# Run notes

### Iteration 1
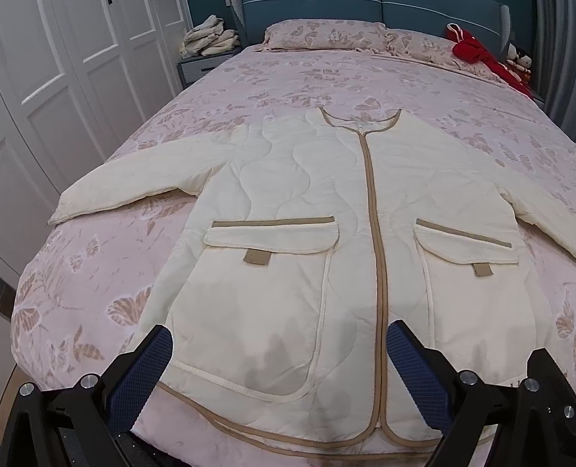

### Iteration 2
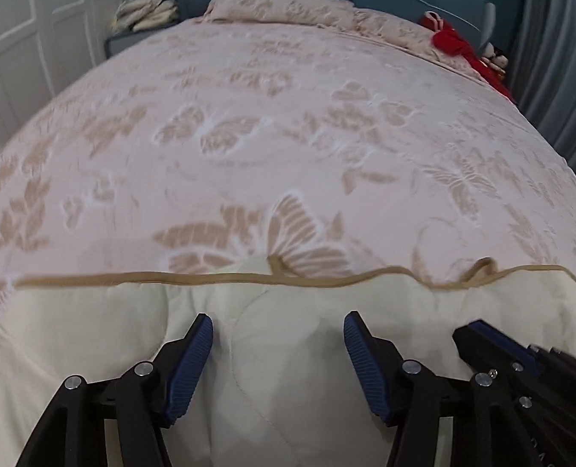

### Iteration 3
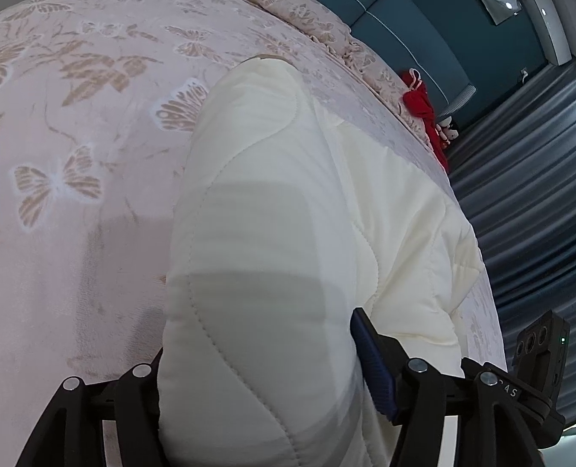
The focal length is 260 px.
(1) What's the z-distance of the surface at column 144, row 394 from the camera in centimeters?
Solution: approximately 5.7 centimetres
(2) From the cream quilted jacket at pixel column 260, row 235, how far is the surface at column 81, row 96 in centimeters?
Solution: approximately 20.2 centimetres
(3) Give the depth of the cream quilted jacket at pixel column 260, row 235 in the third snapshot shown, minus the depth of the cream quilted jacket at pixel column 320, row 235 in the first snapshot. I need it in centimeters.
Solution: -23.6 centimetres
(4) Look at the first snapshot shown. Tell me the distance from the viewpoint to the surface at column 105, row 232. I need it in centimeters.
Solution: approximately 37.1 centimetres
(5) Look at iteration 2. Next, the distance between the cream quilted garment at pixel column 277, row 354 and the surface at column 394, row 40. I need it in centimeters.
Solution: approximately 128.9 centimetres
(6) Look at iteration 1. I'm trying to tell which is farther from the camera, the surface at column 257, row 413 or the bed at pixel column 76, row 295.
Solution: the bed at pixel column 76, row 295
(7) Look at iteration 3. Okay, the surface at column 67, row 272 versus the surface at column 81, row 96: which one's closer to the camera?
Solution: the surface at column 67, row 272
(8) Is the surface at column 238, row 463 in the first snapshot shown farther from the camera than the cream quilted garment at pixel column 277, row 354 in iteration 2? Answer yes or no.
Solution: yes
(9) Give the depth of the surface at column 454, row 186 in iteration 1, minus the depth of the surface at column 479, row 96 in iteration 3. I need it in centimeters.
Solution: -115.7 centimetres
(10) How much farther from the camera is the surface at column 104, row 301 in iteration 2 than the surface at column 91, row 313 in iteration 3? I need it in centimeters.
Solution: 3.5 centimetres
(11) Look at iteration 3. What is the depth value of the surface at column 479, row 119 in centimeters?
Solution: approximately 168.6 centimetres
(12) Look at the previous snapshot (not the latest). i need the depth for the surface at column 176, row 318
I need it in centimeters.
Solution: approximately 12.8 centimetres
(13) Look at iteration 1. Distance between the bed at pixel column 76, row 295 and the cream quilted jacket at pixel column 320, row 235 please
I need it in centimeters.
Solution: approximately 36.2 centimetres
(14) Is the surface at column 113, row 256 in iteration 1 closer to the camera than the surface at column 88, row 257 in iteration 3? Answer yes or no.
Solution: no
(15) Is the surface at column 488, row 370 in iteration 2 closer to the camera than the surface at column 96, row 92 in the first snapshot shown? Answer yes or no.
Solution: yes
